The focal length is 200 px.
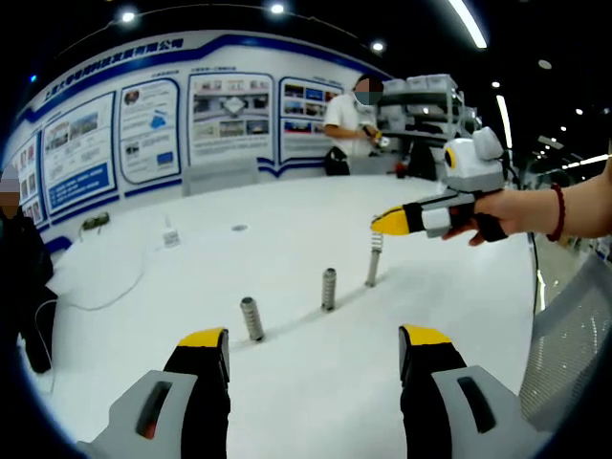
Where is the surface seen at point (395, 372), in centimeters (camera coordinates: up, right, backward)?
(-13.4, 8.3, -15.0)

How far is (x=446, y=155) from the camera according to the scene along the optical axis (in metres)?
0.198

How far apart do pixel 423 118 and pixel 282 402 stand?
425.2 cm

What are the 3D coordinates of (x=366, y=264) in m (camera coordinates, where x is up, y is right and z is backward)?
(-0.052, 0.097, -0.335)

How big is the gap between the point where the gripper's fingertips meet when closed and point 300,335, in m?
0.103

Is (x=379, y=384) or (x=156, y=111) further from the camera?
(x=156, y=111)

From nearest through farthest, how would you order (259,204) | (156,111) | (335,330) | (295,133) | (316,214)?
1. (335,330)
2. (316,214)
3. (259,204)
4. (156,111)
5. (295,133)

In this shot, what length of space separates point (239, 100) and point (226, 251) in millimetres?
2070

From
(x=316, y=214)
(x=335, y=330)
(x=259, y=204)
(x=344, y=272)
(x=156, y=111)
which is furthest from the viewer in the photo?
(x=156, y=111)

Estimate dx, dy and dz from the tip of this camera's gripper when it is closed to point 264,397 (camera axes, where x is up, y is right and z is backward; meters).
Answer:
(-0.084, -0.043, -0.016)

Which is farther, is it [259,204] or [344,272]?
[259,204]

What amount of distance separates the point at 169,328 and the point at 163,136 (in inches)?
82.27

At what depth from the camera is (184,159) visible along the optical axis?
166.9 cm

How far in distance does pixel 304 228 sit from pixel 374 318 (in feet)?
0.983

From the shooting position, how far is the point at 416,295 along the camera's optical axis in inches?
10.01

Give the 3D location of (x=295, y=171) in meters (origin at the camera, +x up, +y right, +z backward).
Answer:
(0.779, -0.173, -2.444)

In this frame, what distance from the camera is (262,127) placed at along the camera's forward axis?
6.544ft

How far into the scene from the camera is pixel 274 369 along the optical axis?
0.161 m

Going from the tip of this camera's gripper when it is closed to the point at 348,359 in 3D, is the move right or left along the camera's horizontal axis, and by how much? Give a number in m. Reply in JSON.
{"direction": "right", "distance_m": 0.035}

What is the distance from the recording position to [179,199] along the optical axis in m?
0.830

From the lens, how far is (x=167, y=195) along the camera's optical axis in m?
1.707

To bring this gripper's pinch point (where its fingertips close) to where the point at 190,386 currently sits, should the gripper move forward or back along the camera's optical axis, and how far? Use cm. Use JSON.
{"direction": "back", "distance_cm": 6.4}

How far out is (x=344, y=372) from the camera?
0.158 meters

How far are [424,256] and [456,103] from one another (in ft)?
9.039

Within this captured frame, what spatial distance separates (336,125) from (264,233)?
4.265 ft

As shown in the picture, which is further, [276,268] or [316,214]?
[316,214]

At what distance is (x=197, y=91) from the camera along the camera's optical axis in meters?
1.434
